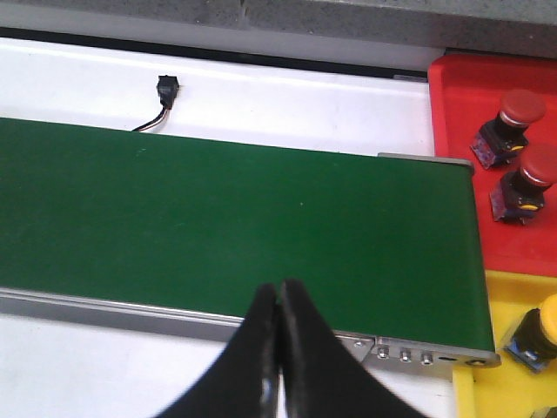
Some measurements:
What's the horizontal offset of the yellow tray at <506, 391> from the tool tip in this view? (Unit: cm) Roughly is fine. 17 to the right
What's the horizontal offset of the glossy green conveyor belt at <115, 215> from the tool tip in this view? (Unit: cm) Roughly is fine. 13 to the left
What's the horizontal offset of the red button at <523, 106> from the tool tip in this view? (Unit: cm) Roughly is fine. 21 to the right
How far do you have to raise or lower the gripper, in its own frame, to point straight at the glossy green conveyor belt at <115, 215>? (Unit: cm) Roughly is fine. 6 down
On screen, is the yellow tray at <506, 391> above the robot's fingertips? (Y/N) N
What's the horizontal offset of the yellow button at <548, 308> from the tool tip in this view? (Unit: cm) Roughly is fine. 18 to the right
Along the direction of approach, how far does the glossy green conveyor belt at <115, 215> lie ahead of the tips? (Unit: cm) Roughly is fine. 20
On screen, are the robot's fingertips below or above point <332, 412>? above
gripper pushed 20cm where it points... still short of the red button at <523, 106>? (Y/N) Y
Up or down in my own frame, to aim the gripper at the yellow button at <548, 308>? down
